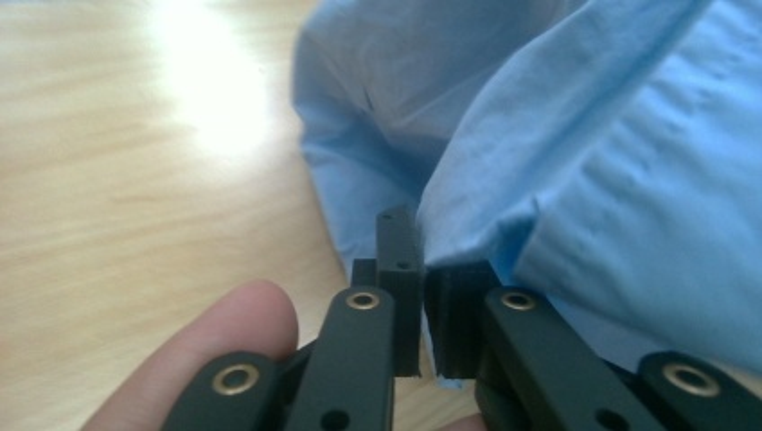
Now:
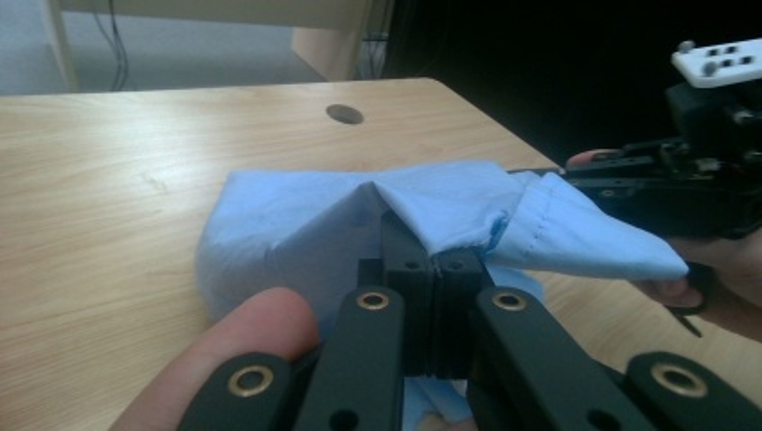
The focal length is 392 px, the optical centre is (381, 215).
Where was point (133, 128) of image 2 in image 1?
[126, 33]
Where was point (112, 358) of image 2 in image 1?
[47, 307]
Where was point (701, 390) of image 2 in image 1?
on the gripper
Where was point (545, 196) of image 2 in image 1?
moved
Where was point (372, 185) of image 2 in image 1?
moved
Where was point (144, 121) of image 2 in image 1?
[140, 25]
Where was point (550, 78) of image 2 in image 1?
out of view
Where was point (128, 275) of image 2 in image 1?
[88, 202]
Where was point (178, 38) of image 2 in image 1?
out of view
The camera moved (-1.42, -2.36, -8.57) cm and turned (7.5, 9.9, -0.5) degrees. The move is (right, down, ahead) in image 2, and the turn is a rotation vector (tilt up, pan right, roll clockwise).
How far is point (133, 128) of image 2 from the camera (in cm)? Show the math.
Match in image 1: (126, 33)
Lens distortion: small
Corrected for the turn = (126, 33) rotated by (-7.5, -9.9, 0.5) degrees = (36, 69)
Parallax in x = 36 - 133 = -97 px
Pixels from centre = 36 - 381 = -345 px
Depth = (focal length * move right - pixels from centre * move ahead) / parallax = (392 * (-1.42) - (-345) * (-8.57)) / (-97) = (-556.64 - 2956.65) / (-97) = -3513.29 / (-97) = 36.2 cm
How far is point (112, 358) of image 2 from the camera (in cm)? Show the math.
Match in image 1: (47, 307)
Lens distortion: small
Corrected for the turn = (47, 307) rotated by (-7.5, -9.9, 0.5) degrees = (-114, 384)
Parallax in x = -114 - 112 = -226 px
Pixels from centre = -114 - 381 = -495 px
Depth = (focal length * move right - pixels from centre * move ahead) / parallax = (392 * (-1.42) - (-495) * (-8.57)) / (-226) = (-556.64 - 4242.15) / (-226) = -4798.79 / (-226) = 21.2 cm
